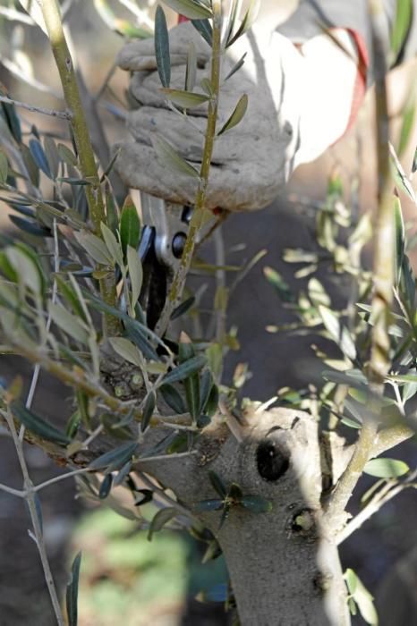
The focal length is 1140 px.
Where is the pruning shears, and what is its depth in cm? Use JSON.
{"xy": [161, 250], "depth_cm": 67.5}
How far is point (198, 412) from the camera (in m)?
0.59
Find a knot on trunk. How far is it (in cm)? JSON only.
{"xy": [271, 461], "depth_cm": 66.5}
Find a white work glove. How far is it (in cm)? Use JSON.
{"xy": [265, 128], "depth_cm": 65.4}
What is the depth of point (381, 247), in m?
0.48
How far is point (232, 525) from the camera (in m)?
0.67
